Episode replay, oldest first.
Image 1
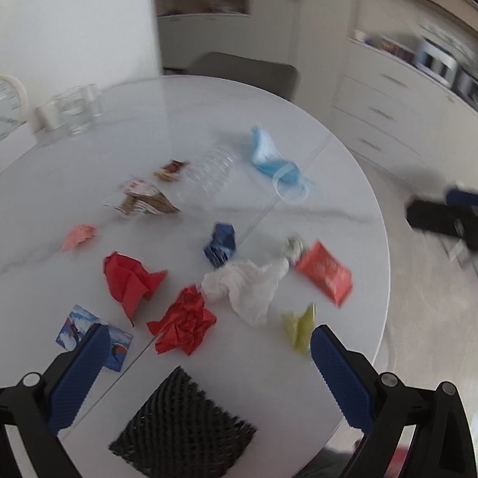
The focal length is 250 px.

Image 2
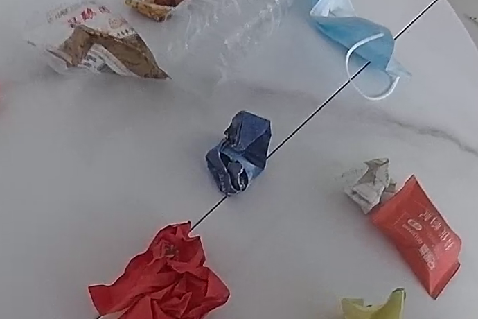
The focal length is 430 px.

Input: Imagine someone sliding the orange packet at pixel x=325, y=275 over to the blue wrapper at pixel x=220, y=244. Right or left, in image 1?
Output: Left
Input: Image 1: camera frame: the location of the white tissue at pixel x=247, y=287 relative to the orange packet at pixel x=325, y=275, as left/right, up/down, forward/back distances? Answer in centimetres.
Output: Left: 10.2 cm; down: 1.4 cm; forward: 0.6 cm
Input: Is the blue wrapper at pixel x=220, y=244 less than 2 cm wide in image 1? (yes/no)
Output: No
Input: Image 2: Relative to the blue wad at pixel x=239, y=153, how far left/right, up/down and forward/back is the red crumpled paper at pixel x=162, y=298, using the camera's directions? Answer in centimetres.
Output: Left: 4.4 cm; down: 8.7 cm; back: 7.7 cm
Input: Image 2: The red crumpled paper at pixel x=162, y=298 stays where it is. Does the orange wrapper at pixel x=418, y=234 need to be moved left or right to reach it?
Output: Left
